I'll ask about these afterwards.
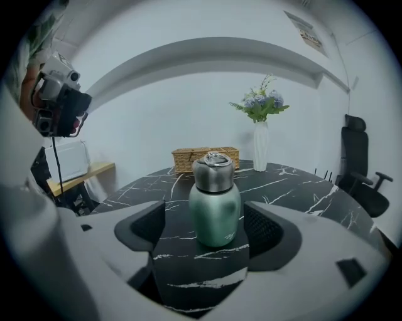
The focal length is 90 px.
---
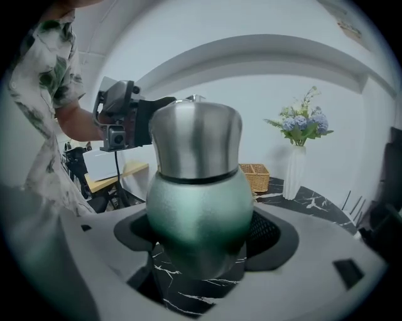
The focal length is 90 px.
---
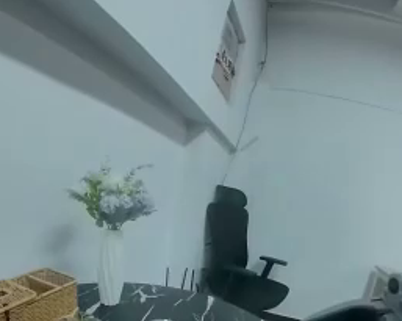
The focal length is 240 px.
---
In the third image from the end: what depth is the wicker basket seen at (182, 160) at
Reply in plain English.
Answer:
It's about 43.1 cm away.
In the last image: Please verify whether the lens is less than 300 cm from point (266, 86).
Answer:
yes
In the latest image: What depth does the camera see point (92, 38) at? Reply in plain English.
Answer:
Depth: 77.3 cm.
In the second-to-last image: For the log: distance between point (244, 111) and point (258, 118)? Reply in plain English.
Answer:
Just about 8.9 cm.
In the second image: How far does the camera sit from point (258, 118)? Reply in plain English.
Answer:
It's about 48.3 cm away.
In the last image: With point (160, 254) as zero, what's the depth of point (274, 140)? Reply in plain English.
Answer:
Depth difference is 75.7 cm.
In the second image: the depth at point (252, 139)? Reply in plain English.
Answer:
It's about 52.5 cm away.
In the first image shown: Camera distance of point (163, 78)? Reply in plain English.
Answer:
Point (163, 78) sits about 55.5 cm away.
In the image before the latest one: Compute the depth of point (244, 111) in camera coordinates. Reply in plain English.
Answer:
Estimated at 50.6 cm.
